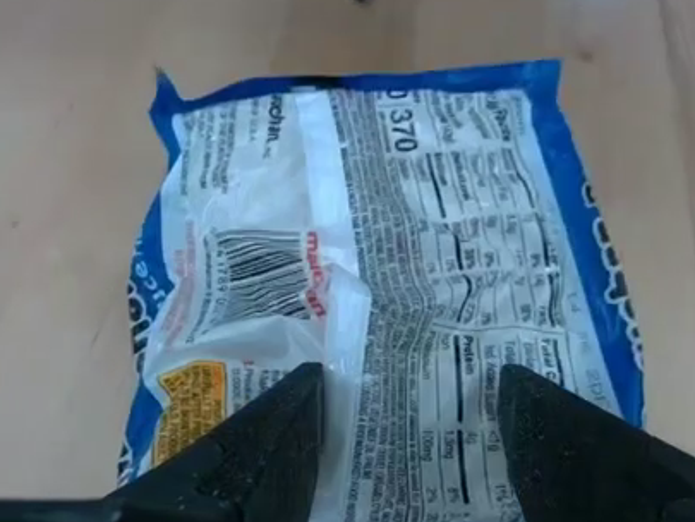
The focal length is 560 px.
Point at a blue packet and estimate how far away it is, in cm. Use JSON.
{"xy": [386, 301], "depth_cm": 12.3}
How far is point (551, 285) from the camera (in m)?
0.127
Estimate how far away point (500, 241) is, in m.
0.132
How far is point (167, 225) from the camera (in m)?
0.138
